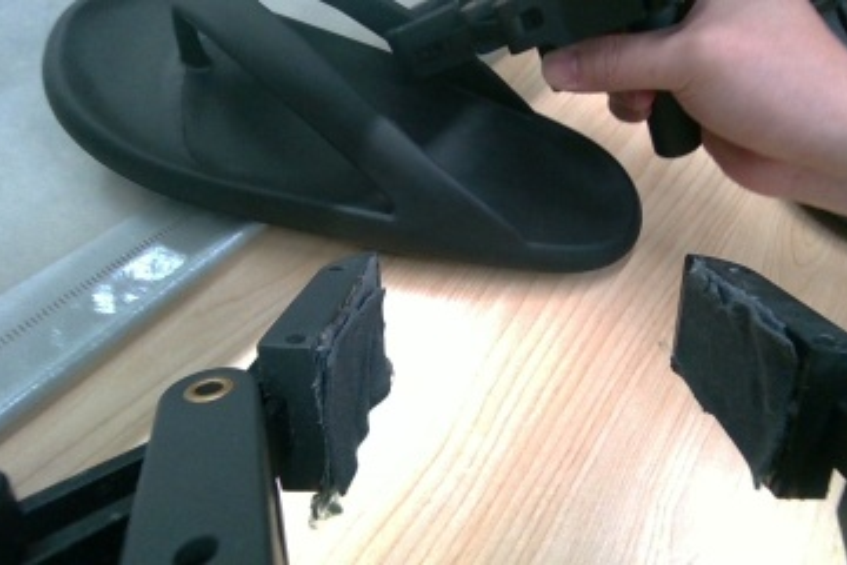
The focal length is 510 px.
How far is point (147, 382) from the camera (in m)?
0.20
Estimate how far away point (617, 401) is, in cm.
24.2
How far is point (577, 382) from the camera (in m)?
0.24
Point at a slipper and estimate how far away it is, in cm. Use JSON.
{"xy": [250, 111], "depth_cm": 22.8}
